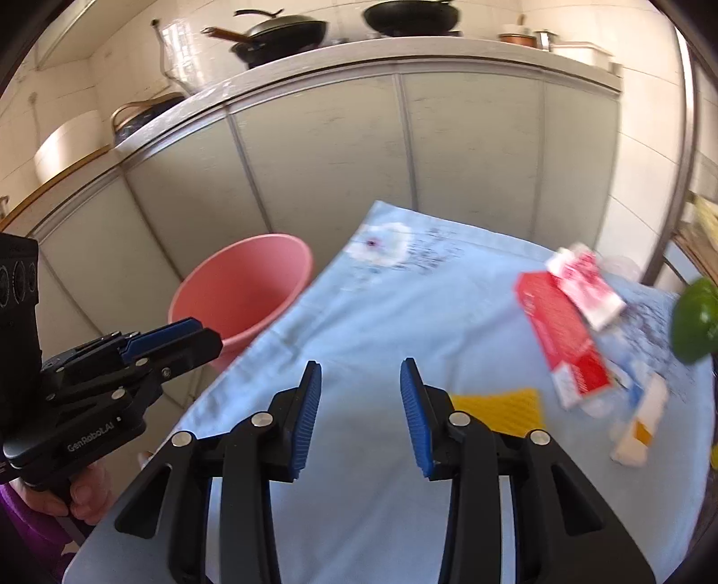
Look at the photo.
Is the spot at (354, 509) or is the red box seen at (560, 332) the farther one from the camera? Answer in a sentence. In this photo, of the spot at (354, 509) and the red box seen at (560, 332), the more distant one is the red box seen at (560, 332).
How far from the camera would you say the spot at (163, 406) is? Answer in a sentence. The camera is separated from the spot at (163, 406) by 23 inches.
The spot at (478, 281) is how far from the camera? Answer in a sentence. The spot at (478, 281) is at a depth of 11 inches.
Determine whether the spot at (325, 521) or the red-and-white wrapper seen at (586, 287) is closer to the camera. Answer in a sentence. Measured from the camera, the closer of the spot at (325, 521) and the red-and-white wrapper seen at (586, 287) is the spot at (325, 521).
What's nearer the camera in this picture, the spot at (488, 453) or the spot at (430, 529)? Answer in a sentence. In the depth comparison of the spot at (488, 453) and the spot at (430, 529), the closer one is the spot at (488, 453).
Need depth of the spot at (380, 401) from the camera. Answer in a sentence. The camera depth at the spot at (380, 401) is 8 inches.
